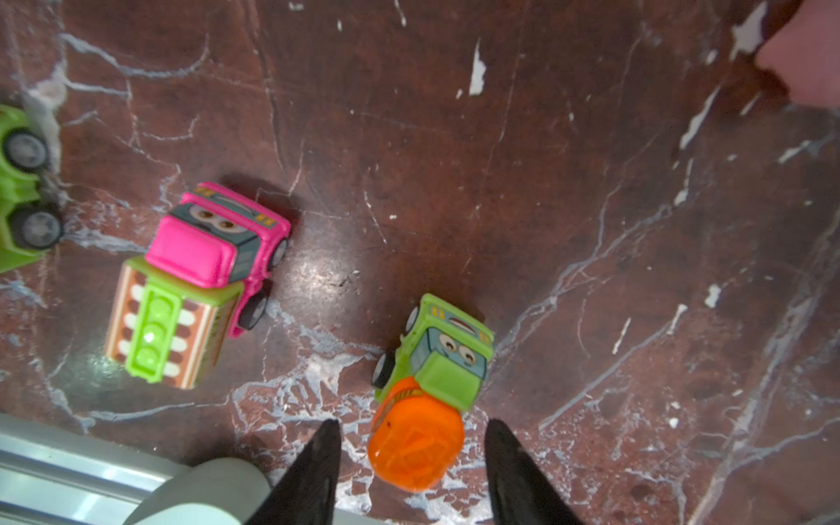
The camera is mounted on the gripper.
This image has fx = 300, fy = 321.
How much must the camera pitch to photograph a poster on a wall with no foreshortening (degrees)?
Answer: 74
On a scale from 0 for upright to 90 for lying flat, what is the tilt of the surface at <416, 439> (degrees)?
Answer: 83
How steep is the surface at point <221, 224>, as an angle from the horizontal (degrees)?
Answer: 74
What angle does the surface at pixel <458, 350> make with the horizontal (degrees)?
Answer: 72
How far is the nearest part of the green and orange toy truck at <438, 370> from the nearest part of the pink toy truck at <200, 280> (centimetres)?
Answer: 4.4
